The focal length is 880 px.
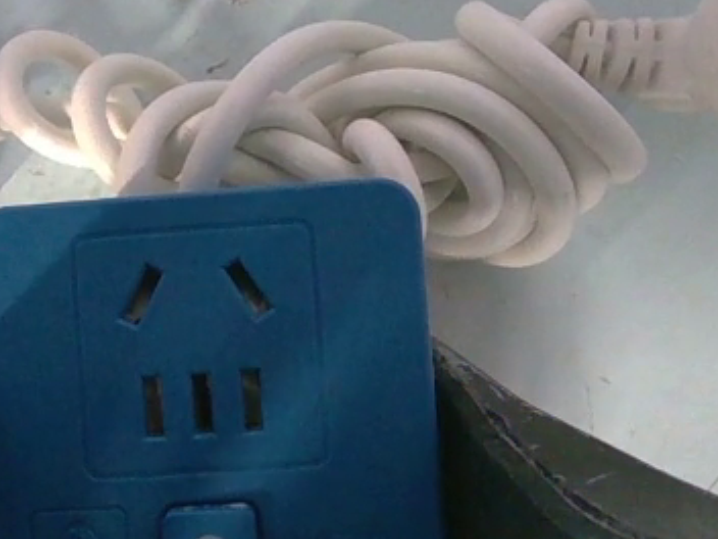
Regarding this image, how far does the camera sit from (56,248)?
10.7 cm

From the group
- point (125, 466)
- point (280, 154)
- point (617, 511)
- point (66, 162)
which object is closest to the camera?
point (617, 511)

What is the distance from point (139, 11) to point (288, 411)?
0.135 m

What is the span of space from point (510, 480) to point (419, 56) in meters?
0.108

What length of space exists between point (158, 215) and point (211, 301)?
0.042 ft

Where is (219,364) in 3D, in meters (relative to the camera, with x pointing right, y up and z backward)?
(-0.018, -0.012, -0.109)

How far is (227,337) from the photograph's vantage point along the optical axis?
109 mm

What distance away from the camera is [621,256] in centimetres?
21.4

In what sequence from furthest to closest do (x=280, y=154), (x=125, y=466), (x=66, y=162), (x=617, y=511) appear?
1. (x=66, y=162)
2. (x=280, y=154)
3. (x=125, y=466)
4. (x=617, y=511)

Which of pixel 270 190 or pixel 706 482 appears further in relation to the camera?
pixel 706 482

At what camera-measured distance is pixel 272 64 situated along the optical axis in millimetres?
170

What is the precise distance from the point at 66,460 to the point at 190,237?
1.26 inches

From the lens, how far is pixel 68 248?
4.23 inches

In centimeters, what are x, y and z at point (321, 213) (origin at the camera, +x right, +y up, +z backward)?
(-0.5, 0.7, -11.1)

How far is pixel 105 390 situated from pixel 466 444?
4.5cm

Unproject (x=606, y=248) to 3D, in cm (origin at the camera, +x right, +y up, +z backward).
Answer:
(5.6, 0.5, -21.4)

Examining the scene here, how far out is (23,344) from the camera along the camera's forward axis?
107 mm

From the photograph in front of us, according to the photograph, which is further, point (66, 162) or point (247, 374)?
point (66, 162)

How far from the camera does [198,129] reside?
168 millimetres

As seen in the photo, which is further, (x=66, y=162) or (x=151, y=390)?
(x=66, y=162)

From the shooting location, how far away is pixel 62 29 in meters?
0.207

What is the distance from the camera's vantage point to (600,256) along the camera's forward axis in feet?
0.701

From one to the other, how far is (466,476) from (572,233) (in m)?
0.112
